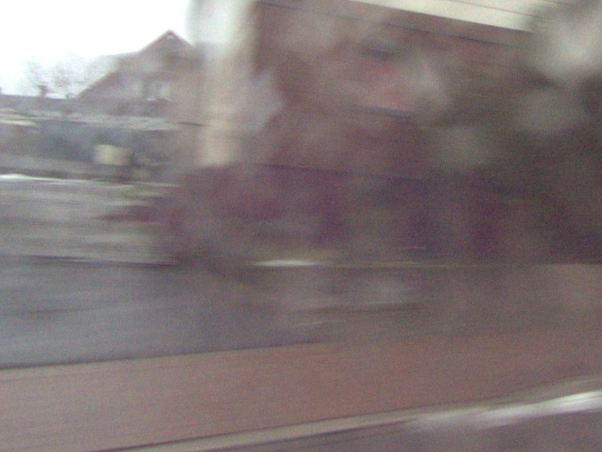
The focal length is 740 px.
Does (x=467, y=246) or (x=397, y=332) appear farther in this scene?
(x=467, y=246)

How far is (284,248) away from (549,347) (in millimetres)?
3399

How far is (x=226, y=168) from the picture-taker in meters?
10.3

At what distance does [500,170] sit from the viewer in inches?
370

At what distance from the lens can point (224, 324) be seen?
7195mm

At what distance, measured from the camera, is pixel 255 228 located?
29.4ft

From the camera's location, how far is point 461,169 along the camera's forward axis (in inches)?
368

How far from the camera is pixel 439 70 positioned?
9293 millimetres

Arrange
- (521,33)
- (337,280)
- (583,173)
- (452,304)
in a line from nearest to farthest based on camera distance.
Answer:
1. (337,280)
2. (452,304)
3. (583,173)
4. (521,33)

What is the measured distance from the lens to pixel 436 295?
873 cm

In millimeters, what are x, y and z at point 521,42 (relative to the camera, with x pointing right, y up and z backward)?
(3069, 2454, -10081)

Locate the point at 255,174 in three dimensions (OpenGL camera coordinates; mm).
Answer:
(-631, 696, -10404)

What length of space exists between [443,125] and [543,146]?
4.25 feet

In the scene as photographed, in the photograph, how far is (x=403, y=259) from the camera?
29.2 ft

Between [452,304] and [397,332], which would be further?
[452,304]

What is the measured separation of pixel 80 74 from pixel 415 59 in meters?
24.5

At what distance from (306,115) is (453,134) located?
86.1 inches

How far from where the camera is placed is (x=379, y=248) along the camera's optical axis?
8.74 meters

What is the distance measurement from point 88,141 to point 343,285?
870 inches

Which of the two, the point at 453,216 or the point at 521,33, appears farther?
the point at 453,216

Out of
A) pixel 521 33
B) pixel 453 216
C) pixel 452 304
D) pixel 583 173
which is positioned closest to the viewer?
pixel 452 304

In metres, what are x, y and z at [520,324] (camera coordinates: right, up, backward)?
(2.41, -1.04, -8.01)

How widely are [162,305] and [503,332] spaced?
140 inches
